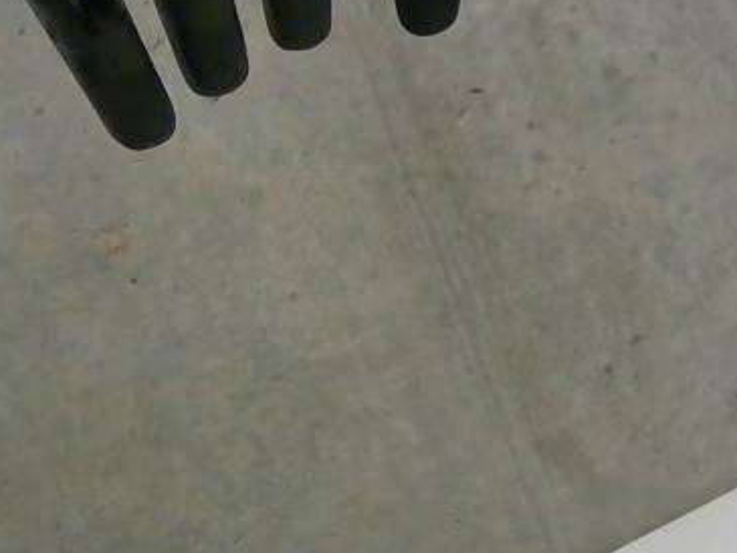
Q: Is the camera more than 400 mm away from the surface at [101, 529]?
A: yes
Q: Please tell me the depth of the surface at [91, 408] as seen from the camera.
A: 633 mm
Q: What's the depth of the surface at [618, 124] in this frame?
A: 710 mm
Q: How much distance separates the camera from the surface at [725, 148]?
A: 724 mm
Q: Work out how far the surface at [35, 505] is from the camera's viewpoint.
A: 623 mm
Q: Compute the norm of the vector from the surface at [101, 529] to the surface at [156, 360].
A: 138 mm
